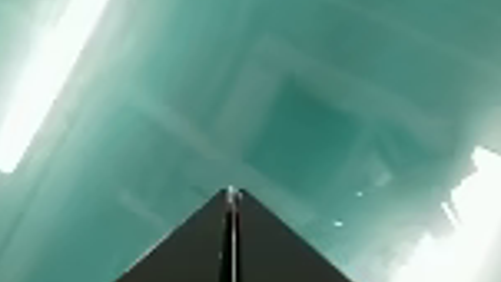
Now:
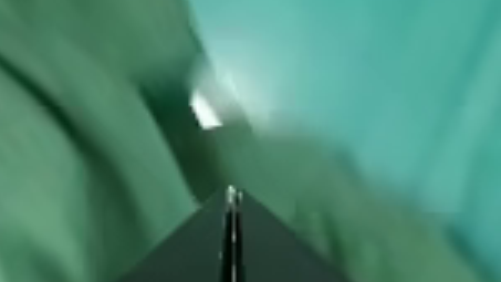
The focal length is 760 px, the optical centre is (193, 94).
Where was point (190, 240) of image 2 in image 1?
on the gripper
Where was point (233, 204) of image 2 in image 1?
on the gripper
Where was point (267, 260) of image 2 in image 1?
on the gripper
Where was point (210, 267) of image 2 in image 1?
on the gripper
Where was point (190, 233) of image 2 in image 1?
on the gripper
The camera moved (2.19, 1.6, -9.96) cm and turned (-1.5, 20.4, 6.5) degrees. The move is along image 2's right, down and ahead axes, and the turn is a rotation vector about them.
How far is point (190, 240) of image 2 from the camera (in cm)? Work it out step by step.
Same point in image 1: it moves with the camera, so can't triangulate
Depth by eye ≈ 13.6 cm
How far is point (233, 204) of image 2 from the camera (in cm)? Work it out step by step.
Same point in image 1: it moves with the camera, so can't triangulate
Depth by eye ≈ 15.8 cm
